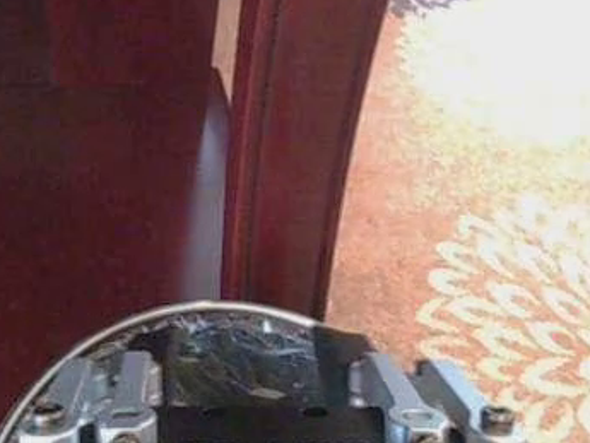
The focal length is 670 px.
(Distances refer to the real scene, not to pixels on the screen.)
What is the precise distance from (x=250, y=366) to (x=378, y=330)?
342 mm

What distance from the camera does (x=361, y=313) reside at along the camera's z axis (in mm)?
719

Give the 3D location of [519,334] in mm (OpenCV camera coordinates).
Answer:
(235, 119, 743)

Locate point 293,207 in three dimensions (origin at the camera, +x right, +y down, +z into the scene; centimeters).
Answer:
(-0.2, -0.9, 41.7)

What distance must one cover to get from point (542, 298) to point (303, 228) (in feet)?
1.48

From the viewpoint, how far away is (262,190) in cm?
40.2

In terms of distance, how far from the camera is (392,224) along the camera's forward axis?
0.81 m

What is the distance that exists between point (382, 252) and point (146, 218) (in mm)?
278

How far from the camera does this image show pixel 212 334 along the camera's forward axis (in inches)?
14.76

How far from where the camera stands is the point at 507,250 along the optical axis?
0.82m

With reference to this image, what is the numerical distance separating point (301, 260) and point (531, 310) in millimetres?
413

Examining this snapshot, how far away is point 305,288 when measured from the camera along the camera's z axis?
463 millimetres

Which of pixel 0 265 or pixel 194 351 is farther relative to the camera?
pixel 0 265

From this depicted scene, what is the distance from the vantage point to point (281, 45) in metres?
0.34

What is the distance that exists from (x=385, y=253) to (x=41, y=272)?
0.38 metres

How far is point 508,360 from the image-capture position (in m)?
0.72

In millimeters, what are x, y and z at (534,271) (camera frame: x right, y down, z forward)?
(272, 56, 805)

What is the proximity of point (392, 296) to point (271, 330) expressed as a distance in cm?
38.0

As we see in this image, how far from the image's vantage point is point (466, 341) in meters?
0.72
